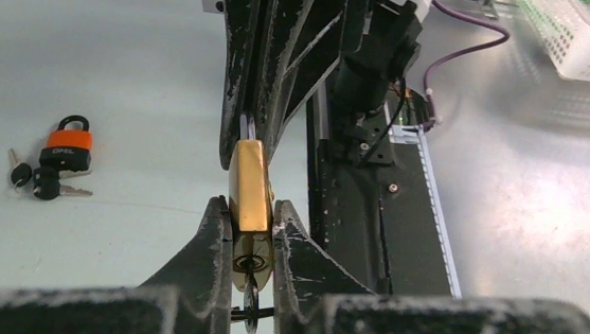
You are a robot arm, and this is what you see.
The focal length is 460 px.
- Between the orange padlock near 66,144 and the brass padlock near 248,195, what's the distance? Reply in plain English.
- My estimate is 38.5 centimetres.
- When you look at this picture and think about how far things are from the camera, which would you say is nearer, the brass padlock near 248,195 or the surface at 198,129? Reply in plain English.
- Should be the brass padlock near 248,195.
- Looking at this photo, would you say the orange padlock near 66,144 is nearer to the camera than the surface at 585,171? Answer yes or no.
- yes
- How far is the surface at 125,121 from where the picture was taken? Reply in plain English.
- 50.0 centimetres from the camera.
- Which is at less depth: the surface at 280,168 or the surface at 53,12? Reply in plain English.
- The surface at 280,168 sits closer.
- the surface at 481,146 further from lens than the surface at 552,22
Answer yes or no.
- no
